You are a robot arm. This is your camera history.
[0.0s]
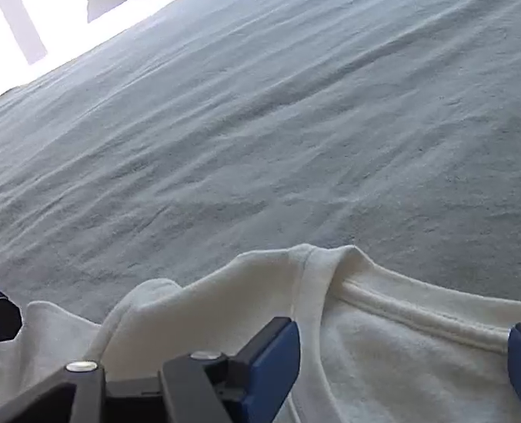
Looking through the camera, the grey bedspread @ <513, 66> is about 0.277 meters away.
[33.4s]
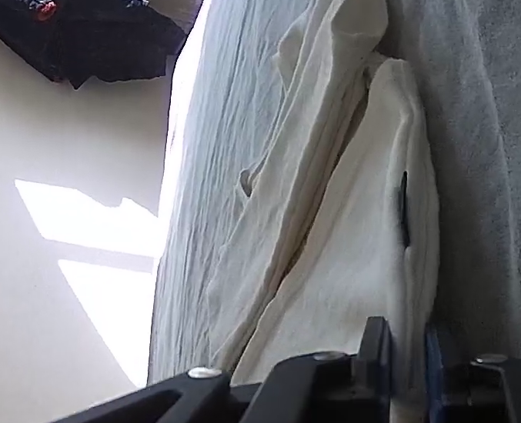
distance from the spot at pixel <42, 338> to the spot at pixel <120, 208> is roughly 0.684 meters
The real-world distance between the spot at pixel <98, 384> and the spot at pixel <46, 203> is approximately 0.818 meters.
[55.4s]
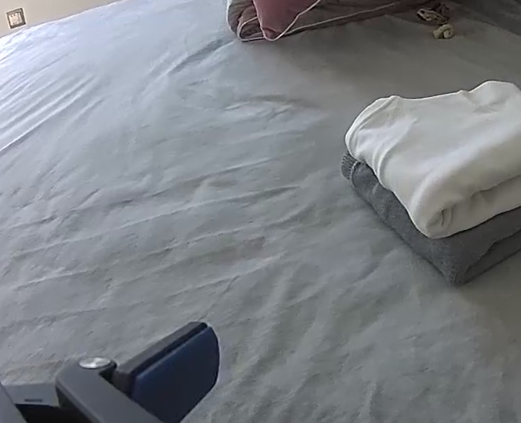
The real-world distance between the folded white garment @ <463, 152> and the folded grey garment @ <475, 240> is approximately 0.072 meters.
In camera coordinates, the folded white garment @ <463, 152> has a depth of 0.437 meters.
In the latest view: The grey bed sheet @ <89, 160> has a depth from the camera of 0.764 meters.
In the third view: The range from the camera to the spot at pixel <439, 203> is 0.418 meters.
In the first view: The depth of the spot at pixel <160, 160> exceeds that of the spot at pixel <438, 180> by 0.153 meters.
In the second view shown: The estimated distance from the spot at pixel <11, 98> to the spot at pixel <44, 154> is 0.396 meters.
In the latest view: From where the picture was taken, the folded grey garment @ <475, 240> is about 0.433 meters away.
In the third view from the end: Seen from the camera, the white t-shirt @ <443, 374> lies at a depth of 0.153 meters.
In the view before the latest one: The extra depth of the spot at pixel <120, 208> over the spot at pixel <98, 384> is 0.481 meters.
